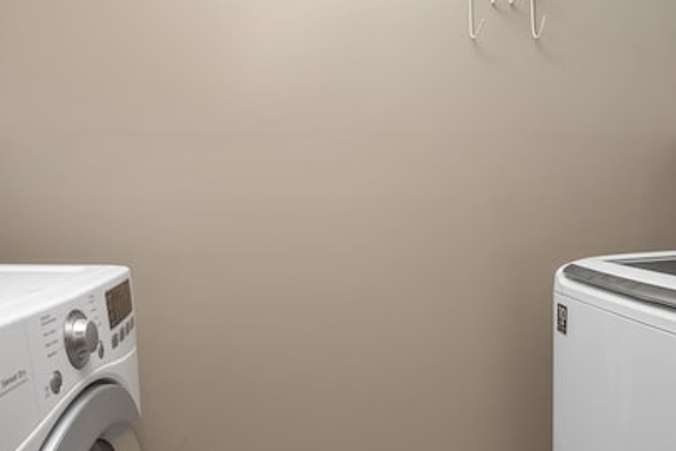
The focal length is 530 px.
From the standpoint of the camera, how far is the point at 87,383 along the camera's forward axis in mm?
794

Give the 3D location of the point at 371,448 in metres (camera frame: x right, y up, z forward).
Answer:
(0.09, -0.58, 1.37)

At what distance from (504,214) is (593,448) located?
0.64 meters

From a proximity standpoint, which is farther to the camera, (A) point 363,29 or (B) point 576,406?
(A) point 363,29

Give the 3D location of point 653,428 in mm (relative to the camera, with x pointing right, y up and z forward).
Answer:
(457, -294, 751)

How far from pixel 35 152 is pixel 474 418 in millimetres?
1308

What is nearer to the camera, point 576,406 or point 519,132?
point 576,406

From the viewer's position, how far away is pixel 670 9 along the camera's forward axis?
1.42 m

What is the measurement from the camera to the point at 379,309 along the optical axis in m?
1.38

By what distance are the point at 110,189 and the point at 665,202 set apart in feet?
4.85

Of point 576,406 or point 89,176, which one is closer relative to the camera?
point 576,406

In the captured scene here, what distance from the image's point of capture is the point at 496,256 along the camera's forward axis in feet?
4.58

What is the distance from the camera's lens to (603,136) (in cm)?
142

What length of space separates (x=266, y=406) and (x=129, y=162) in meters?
0.71

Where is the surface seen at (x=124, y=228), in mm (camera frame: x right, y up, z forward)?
(-535, -6, 1337)

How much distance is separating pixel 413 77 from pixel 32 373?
3.54 feet

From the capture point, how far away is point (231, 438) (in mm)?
1358

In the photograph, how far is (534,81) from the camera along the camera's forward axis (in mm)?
1396

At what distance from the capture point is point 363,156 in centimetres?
137

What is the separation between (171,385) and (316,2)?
1.04 metres

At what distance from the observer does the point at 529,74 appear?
1394 mm
